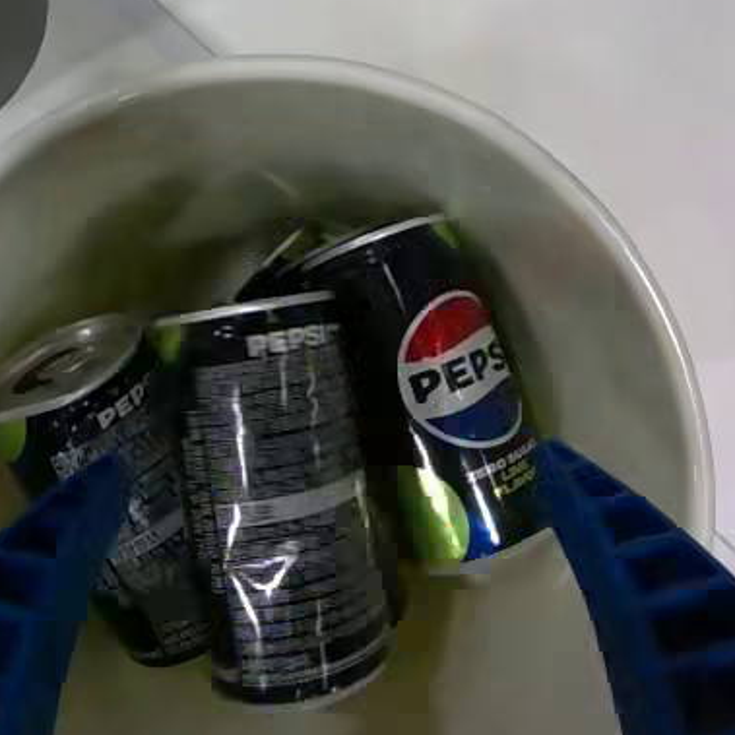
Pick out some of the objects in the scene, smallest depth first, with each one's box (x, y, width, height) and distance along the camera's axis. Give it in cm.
1. black pepsi can: [159, 293, 231, 415], 20.3 cm
2. black pepsi can: [301, 215, 240, 359], 22.8 cm

